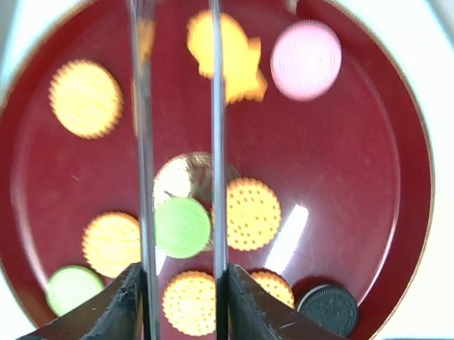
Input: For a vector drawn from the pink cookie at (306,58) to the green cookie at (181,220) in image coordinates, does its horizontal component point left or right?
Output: Left
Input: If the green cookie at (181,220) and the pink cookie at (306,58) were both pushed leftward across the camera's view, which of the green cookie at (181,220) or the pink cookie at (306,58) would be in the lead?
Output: The green cookie
